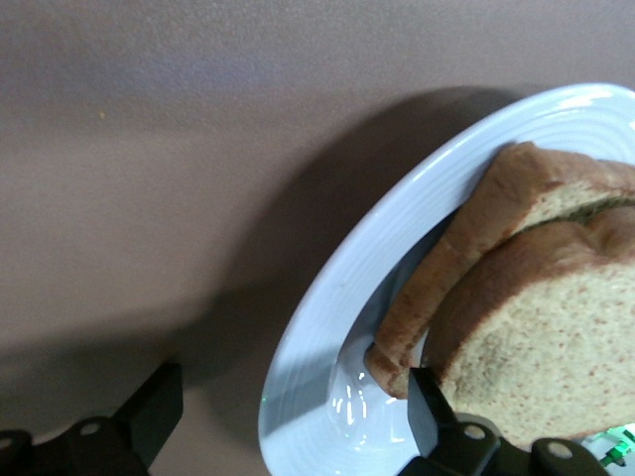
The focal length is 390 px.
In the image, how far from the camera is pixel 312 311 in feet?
0.375

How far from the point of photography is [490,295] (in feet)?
0.397

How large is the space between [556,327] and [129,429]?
137 mm

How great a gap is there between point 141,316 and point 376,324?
0.100m

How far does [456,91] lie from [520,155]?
0.131 feet

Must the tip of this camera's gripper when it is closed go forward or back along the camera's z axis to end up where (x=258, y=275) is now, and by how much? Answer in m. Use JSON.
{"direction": "back", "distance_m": 0.024}

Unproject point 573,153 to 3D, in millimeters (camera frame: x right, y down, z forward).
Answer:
(86, -30, 129)

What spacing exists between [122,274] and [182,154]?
0.041m

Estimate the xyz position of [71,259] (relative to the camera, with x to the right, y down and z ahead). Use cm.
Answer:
(-7.0, 0.5, 10.7)

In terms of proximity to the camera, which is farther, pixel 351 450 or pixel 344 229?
pixel 351 450

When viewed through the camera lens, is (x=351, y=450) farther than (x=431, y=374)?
Yes

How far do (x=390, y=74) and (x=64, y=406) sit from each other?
15.6 cm

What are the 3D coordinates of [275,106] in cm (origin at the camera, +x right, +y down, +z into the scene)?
(-1.3, -4.0, 11.2)

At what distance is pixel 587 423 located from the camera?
164 mm

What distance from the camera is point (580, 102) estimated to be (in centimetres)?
12.0

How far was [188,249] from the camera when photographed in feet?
0.400

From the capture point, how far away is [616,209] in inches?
4.99

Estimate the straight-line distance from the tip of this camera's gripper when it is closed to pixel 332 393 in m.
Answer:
0.016

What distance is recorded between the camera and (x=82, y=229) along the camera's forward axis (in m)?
0.104

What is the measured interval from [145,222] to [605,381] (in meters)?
0.177

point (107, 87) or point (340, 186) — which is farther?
point (340, 186)

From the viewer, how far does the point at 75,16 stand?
3.23 inches

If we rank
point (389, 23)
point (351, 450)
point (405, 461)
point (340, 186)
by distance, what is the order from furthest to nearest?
point (405, 461), point (351, 450), point (340, 186), point (389, 23)

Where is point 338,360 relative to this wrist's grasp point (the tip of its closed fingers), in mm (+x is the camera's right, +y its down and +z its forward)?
(18, -11, 2)

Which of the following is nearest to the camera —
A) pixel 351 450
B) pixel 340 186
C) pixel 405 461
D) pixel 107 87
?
pixel 107 87

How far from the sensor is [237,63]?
0.333 ft

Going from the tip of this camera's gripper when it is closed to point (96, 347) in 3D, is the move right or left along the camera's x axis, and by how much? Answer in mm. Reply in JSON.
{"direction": "left", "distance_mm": 63}
